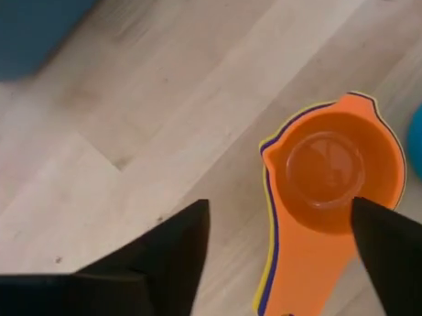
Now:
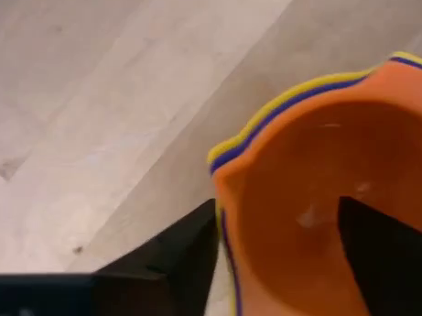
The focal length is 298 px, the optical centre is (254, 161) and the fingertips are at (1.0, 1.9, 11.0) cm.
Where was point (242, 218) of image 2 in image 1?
[277, 178]
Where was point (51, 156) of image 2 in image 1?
[151, 155]
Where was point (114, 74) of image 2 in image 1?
[195, 107]
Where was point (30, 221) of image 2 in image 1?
[131, 199]
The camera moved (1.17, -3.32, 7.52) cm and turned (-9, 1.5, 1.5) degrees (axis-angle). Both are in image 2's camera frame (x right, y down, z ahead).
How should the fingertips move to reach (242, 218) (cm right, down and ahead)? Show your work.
Match in image 1: (277, 178)
Lens distortion: small
Without the rotation = (277, 178) rotated by (9, -1.5, -1.5) degrees = (269, 131)
Disparity in y = 131 − 218 = -87 px
Pixels from centre = 131 − 161 = -30 px
Depth = (focal length × move down − pixels from centre × move ahead) ÷ disparity = (298 × (-3.32) − (-30) × 7.52) ÷ (-87) = (-989.36 − (-225.6)) ÷ (-87) = -763.76 ÷ (-87) = 8.8 cm
Right of the camera = (x − centre x) × depth ÷ focal length = (242 − 254) × 8.8 ÷ 298 = -0.4 cm
Down from the camera = (y − centre y) × depth ÷ focal length = (218 − 161) × 8.8 ÷ 298 = 1.7 cm
From the fingertips = (right, down, depth) − fingertips = (-0.4, 1.7, 8.8) − (1.0, 1.9, 11.0) = (-1.4, -0.2, -2.2) cm
Is that point where the fingertips would close? yes
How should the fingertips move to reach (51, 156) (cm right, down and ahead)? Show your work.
Match in image 1: (151, 155)
Lens distortion: small
Without the rotation = (151, 155) rotated by (9, -1.5, -1.5) degrees = (140, 110)
Disparity in x = 140 − 51 = 89 px
Pixels from centre = 140 − 254 = -114 px
Depth = (focal length × move right − pixels from centre × move ahead) ÷ disparity = (298 × 1.17 − (-114) × 7.52) ÷ 89 = (348.66 − (-857.28)) ÷ 89 = 1205.94 ÷ 89 = 13.5 cm
Right of the camera = (x − centre x) × depth ÷ focal length = (51 − 254) × 13.5 ÷ 298 = -9.2 cm
Down from the camera = (y − centre y) × depth ÷ focal length = (156 − 161) × 13.5 ÷ 298 = -0.2 cm
From the fingertips = (right, down, depth) − fingertips = (-9.2, -0.2, 13.5) − (1.0, 1.9, 11.0) = (-10.2, -2.1, 2.5) cm
Is that point where the fingertips would close? no
